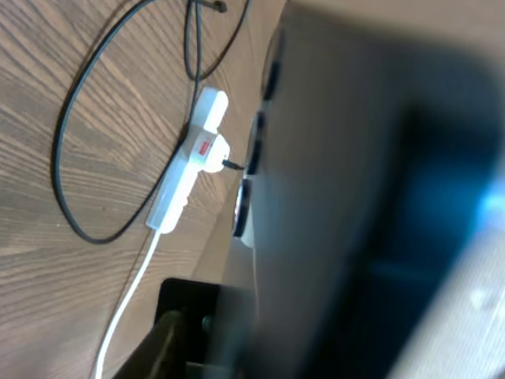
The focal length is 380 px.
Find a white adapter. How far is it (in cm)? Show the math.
Position in the image: (201, 155)
Endpoints: (166, 233), (226, 96)
Size in the image = sqrt((226 - 166)**2 + (233 - 96)**2) = 150 px
Actual size ~ 20.6 cm
Depth = focal length * actual size / size in the image = 380 * 20.6 / 150 = 52.2 cm
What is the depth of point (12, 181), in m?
0.26
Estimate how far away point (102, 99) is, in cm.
31.5
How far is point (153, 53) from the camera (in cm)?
35.9
